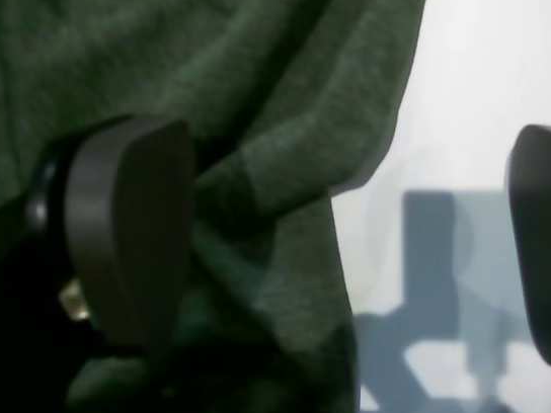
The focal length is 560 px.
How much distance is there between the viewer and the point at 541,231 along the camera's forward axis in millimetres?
86

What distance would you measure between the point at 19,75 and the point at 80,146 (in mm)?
90

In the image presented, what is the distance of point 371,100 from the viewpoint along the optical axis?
0.432 feet

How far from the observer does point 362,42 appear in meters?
0.130

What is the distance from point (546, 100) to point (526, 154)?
0.144ft

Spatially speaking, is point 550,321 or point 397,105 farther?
point 397,105

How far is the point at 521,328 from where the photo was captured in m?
0.137

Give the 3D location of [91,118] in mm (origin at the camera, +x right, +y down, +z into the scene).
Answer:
(-48, -23, 155)

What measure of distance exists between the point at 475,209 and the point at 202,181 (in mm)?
69

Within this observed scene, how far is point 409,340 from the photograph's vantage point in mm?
145

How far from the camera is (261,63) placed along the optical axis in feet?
0.447

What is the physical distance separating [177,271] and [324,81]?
0.065 m

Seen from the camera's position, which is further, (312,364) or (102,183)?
(312,364)

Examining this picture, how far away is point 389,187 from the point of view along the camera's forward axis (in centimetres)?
14.0

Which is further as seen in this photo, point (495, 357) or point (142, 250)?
point (495, 357)

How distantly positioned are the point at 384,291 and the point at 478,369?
33 mm

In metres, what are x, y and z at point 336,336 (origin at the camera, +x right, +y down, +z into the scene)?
(0.017, 0.035, 0.146)

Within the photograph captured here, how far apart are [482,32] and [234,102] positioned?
0.062 m

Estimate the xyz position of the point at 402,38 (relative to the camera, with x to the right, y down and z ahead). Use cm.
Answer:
(3.1, -4.0, 12.9)

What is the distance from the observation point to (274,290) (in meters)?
0.146

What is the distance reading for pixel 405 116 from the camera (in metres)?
0.135
